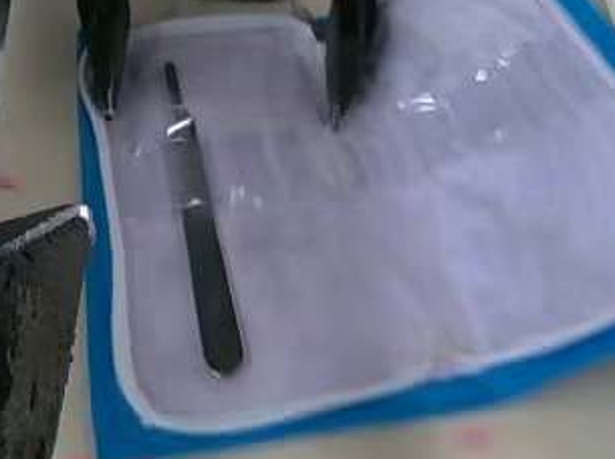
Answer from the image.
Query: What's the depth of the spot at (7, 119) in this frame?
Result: 26.2 centimeters
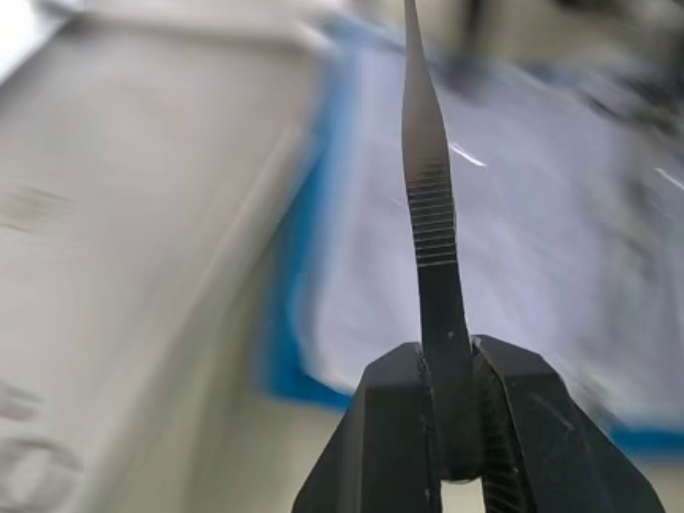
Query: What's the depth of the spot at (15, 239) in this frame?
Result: 27.0 centimeters
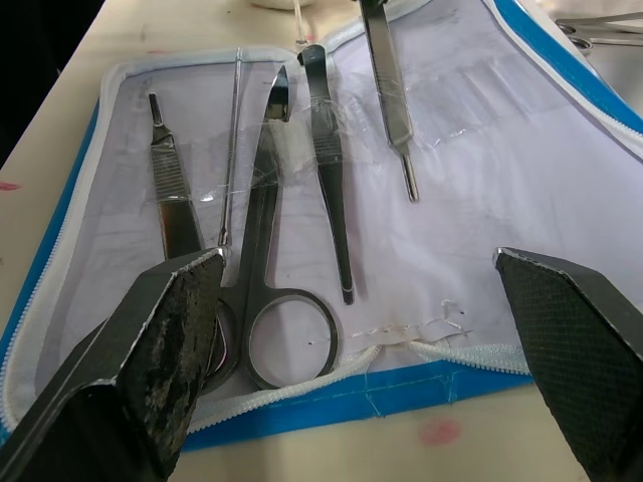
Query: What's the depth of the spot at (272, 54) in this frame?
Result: 17.6 centimeters
